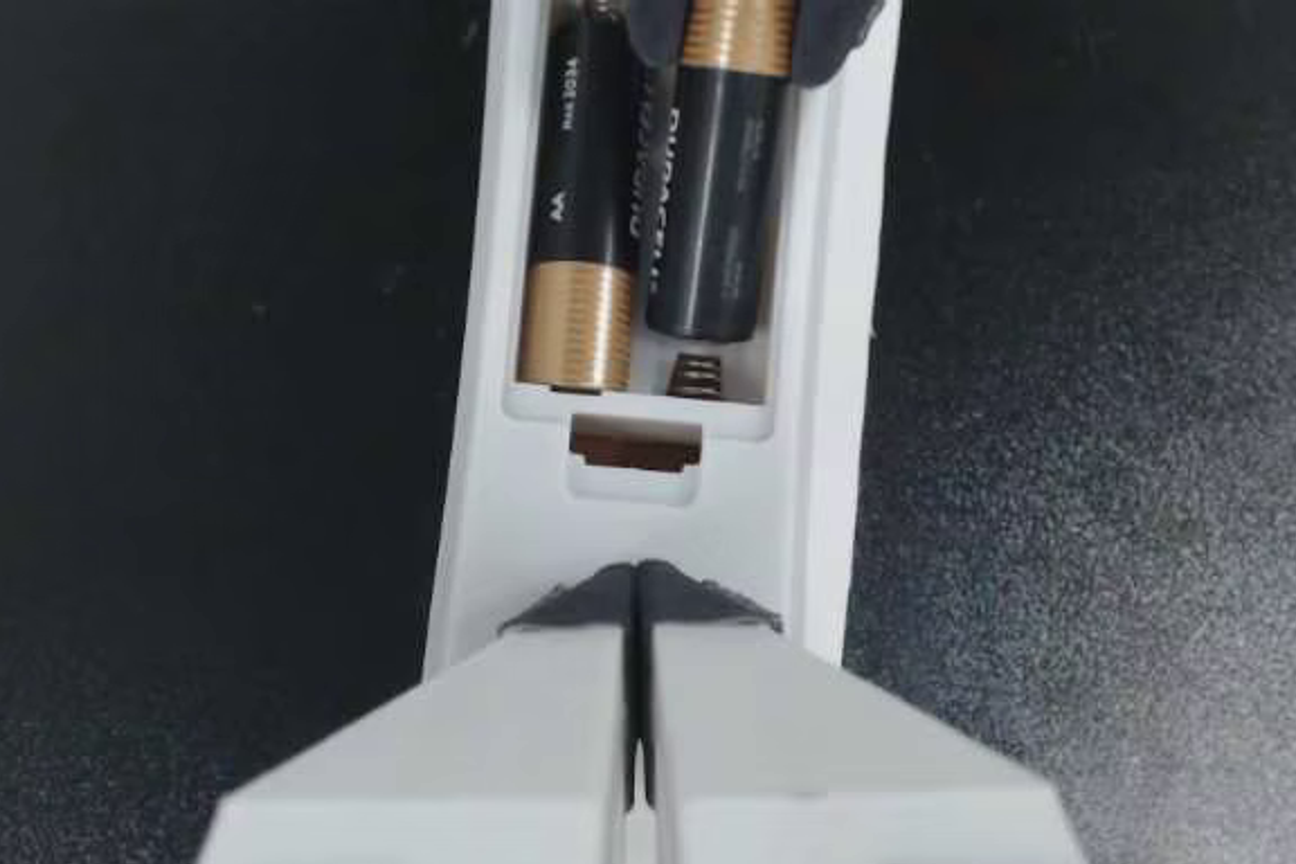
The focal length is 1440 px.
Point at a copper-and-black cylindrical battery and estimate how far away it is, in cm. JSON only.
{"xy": [583, 241], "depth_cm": 17.0}
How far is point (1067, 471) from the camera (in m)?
0.206
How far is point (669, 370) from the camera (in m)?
0.175
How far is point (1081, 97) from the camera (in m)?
0.208
